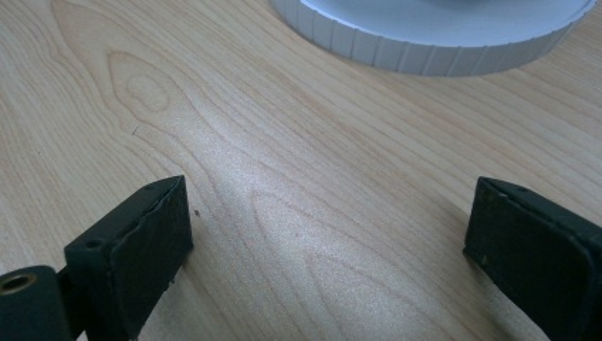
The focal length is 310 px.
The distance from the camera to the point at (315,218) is 0.10 metres.
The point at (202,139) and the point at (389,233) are 0.07 metres apart.
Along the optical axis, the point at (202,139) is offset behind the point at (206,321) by 0.03 metres.
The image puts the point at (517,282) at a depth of 0.07 metres.
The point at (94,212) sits 0.10 metres from the camera.
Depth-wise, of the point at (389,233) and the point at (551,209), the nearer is the point at (551,209).
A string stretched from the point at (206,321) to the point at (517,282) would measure 0.08 metres.
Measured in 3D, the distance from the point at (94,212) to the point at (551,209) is 0.13 metres.
